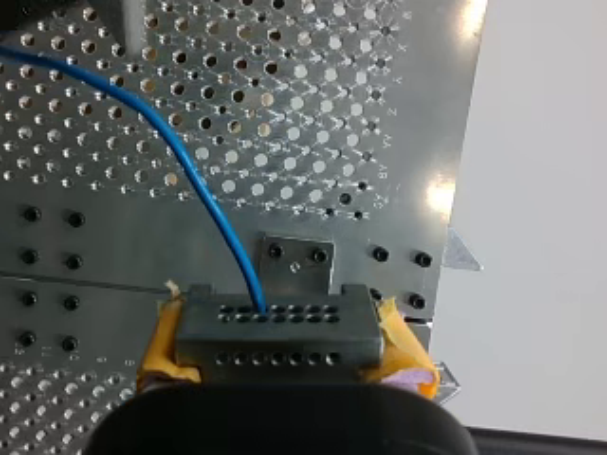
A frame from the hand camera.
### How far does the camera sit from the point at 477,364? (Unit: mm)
447 millimetres, roughly.

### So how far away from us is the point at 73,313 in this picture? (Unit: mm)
It's 397 millimetres away.

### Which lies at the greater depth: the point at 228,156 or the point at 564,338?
The farther one is the point at 564,338.

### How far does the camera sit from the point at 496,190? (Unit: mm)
Depth: 412 millimetres.

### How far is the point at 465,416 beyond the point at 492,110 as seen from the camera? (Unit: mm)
Around 63 millimetres, I think.

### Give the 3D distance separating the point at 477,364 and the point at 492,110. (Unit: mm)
I get 191 millimetres.

